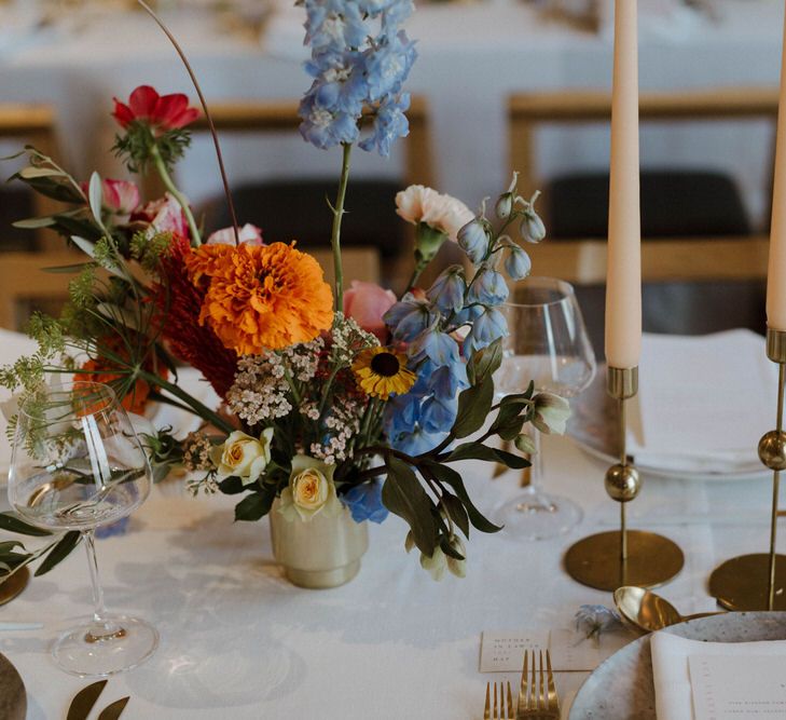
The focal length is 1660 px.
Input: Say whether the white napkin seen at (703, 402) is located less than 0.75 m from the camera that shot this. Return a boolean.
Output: False
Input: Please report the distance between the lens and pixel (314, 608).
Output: 1.25 m
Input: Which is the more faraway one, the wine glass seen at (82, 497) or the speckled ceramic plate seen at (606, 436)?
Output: The speckled ceramic plate
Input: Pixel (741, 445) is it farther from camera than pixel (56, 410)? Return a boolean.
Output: True
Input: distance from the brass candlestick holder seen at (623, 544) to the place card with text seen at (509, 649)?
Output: 0.12 m
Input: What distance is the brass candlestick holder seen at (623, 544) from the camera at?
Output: 1.24 m
